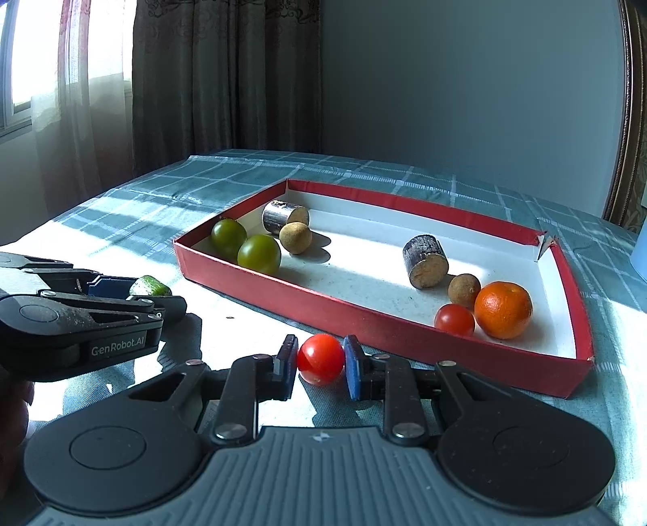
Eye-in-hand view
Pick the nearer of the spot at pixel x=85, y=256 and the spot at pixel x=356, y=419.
The spot at pixel x=356, y=419
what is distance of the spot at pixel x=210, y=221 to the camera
10.4 inches
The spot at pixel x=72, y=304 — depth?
4.1 inches
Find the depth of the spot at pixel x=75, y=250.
10.9 inches
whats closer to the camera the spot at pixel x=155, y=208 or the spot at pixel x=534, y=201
The spot at pixel x=155, y=208
